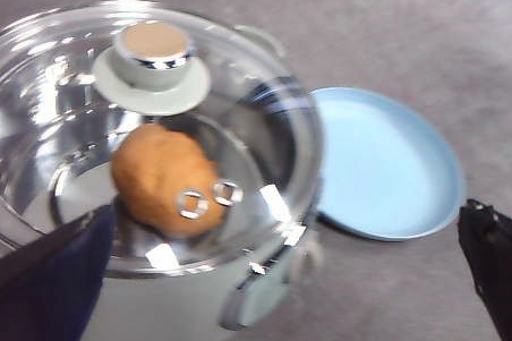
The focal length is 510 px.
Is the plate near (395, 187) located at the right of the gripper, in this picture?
Yes.
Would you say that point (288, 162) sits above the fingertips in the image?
Yes.
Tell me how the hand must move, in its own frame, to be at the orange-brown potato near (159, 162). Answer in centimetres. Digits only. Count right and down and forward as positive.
-9.2, 8.7, 21.4
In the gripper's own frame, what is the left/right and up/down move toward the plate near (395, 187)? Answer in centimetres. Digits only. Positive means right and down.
11.0, 18.5
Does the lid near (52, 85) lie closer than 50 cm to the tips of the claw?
Yes.
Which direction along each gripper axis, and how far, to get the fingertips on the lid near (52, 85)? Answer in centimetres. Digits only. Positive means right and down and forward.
-17.8, 4.3, 25.6
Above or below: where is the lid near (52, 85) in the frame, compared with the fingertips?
Above.
